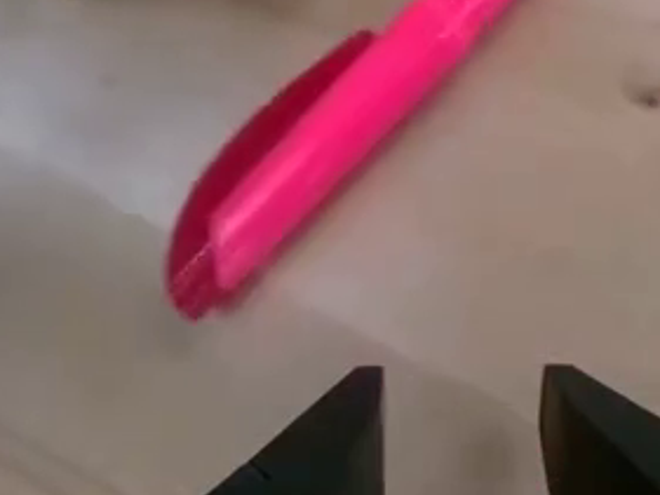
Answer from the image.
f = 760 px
Between the point at (x=19, y=348) and the point at (x=611, y=71), the nearer to the camera turns out to be the point at (x=611, y=71).
Comparing how far the point at (x=95, y=329) and the point at (x=492, y=296) are from the camera, the nearer is the point at (x=492, y=296).
The Euclidean distance from the point at (x=477, y=87) to the hot-pink pen at (x=386, y=55) measures 1.7 cm.
The estimated distance from the point at (x=334, y=78) to the point at (x=611, y=71) is 4.3 cm.
The estimated depth of the point at (x=477, y=87) from the camera is 12.3 cm.
